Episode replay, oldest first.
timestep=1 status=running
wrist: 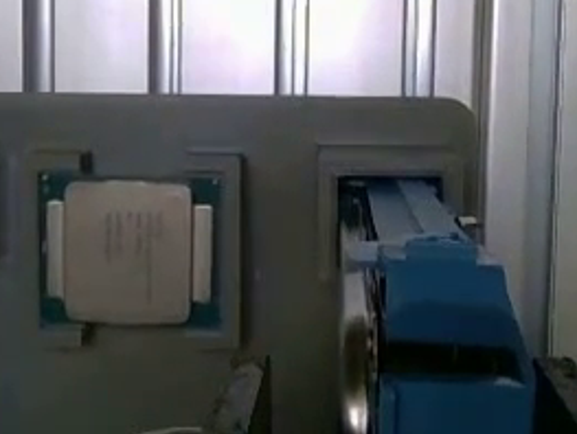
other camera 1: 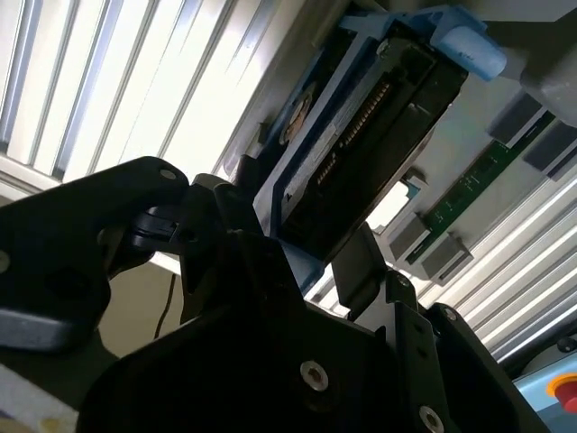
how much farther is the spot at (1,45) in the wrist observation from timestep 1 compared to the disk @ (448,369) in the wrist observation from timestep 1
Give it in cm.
15.0 cm
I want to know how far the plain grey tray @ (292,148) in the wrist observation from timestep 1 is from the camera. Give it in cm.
26.3 cm
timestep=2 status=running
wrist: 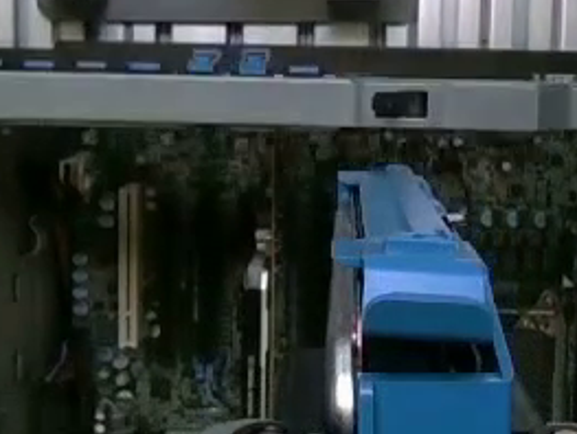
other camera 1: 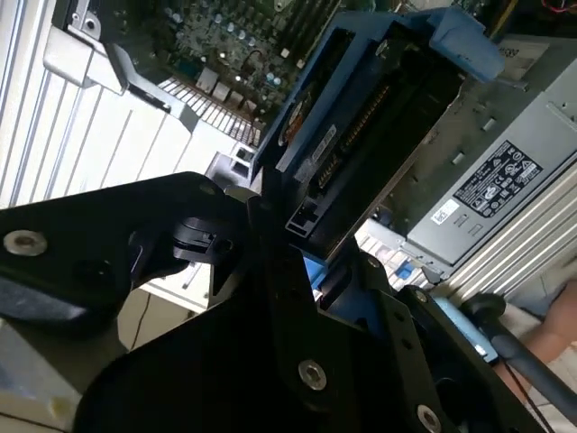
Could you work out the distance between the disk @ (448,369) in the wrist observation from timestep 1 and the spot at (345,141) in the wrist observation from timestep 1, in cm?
14.9 cm
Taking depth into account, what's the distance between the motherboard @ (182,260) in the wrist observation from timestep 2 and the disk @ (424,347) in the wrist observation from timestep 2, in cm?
35.4 cm
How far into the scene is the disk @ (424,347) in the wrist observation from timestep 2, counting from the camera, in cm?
12.6 cm
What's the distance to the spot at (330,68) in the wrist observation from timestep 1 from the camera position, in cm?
26.6 cm
